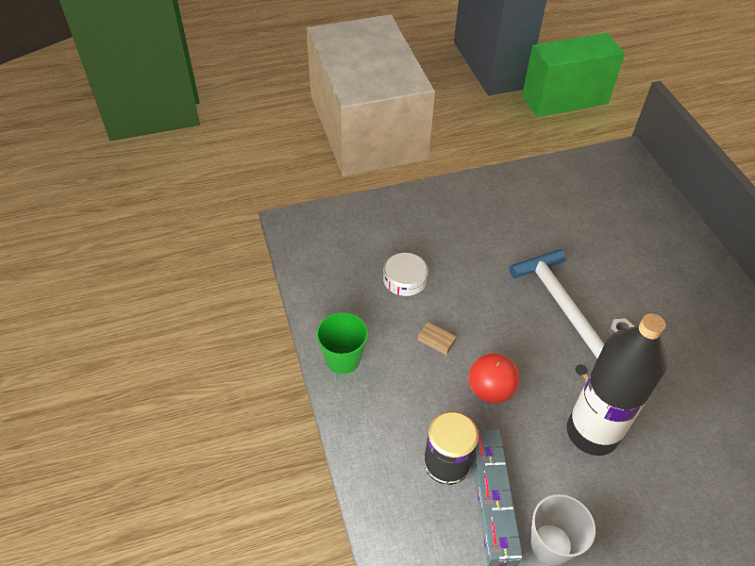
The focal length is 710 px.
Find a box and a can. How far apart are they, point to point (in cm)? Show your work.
Box: pixel (495, 501), depth ~ 106.4 cm
Can: pixel (450, 447), depth ~ 103.9 cm
Gap in the image plane ~ 11.1 cm
Depth gap = 106.4 - 103.9 = 2.5 cm
Distance = sqrt(gap in the image plane**2 + depth gap**2) = sqrt(11.1**2 + 2.5**2) = 11.4 cm
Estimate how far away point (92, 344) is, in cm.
200.8
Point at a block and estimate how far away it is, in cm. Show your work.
Location: (437, 338)
Edges: (421, 330), (451, 346)
Apparent size = sqrt((451 - 421)**2 + (346 - 330)**2) = 34 px
Real size ~ 6.0 cm
Depth = focal length * real size / apparent size = 710 * 6.0 / 34 = 125.3 cm
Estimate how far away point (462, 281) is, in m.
1.37
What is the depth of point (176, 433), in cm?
184.4
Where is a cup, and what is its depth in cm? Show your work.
Location: (342, 341)
Edges: (331, 370), (348, 313)
Apparent size = sqrt((348 - 331)**2 + (370 - 313)**2) = 59 px
Real size ~ 10.2 cm
Depth = focal length * real size / apparent size = 710 * 10.2 / 59 = 122.7 cm
